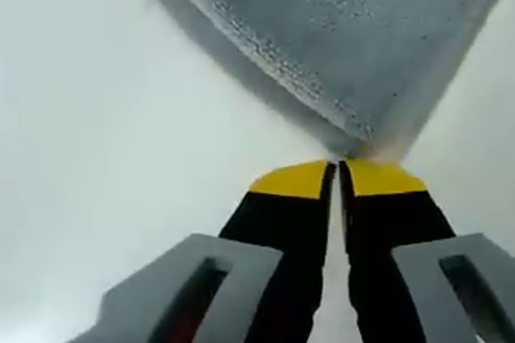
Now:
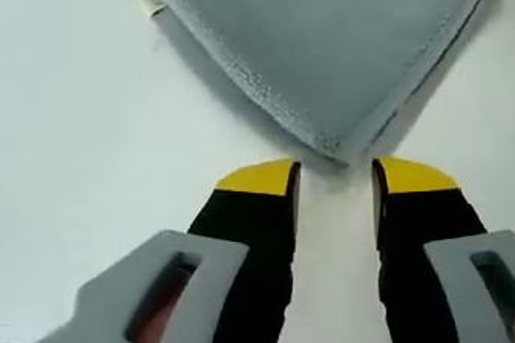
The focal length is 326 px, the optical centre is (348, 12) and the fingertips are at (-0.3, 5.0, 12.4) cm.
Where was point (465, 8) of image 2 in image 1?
out of view
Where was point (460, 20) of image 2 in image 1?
out of view
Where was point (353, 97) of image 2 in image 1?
[388, 60]
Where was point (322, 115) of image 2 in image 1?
[354, 92]
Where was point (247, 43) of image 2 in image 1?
[253, 5]
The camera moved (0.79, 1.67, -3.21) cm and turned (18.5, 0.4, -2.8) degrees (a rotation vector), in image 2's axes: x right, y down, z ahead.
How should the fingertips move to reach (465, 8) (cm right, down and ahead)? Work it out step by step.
Match in image 1: out of view, so can't triangulate
Depth by eye ≈ 18.2 cm
Right of the camera ≈ 6.8 cm
Down from the camera ≈ -0.2 cm
Offset = (right, down, depth) - fingertips = (6.8, -0.2, 18.2) - (-0.3, 5.0, 12.4) = (7.1, -5.2, 5.8) cm
Between the fingers? no
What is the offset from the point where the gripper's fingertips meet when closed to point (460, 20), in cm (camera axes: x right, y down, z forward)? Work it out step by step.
Match in image 1: out of view, so can't triangulate
Depth by eye ≈ 17.9 cm
Right of the camera ≈ 6.4 cm
Down from the camera ≈ 0.5 cm
Offset = (right, down, depth) - fingertips = (6.4, 0.5, 17.9) - (-0.3, 5.0, 12.4) = (6.7, -4.5, 5.5) cm
Between the fingers? no
